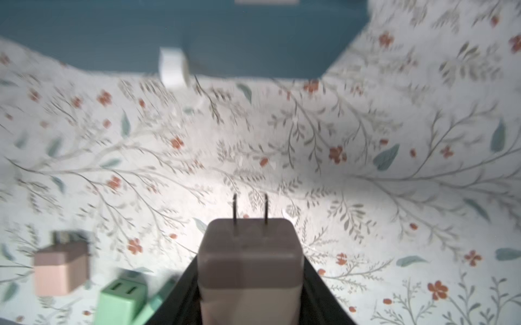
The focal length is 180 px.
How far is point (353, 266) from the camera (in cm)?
19.4
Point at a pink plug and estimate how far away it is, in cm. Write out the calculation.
Location: (60, 267)
Endpoints: (61, 232), (62, 295)
Size in pixels = √((62 - 61)² + (295 - 232)²) = 63 px
True size ≈ 6.7 cm
Depth = focal length · true size / size in pixels = 180 · 6.7 / 63 = 19.1 cm
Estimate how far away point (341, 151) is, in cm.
19.8
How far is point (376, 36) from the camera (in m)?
0.20
